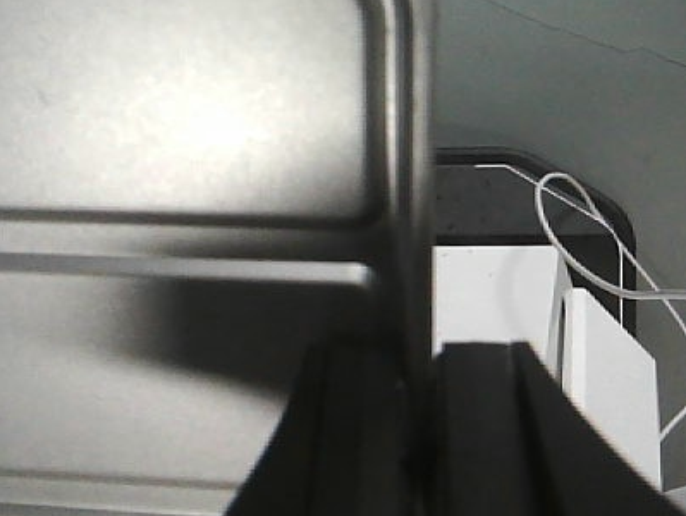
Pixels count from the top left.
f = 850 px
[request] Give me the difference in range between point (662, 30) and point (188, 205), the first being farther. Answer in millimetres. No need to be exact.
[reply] approx. 767 mm
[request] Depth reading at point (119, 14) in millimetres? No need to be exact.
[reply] approx. 121 mm
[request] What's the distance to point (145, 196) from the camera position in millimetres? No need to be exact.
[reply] approx. 128 mm
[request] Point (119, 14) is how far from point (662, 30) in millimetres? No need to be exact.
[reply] approx. 888 mm
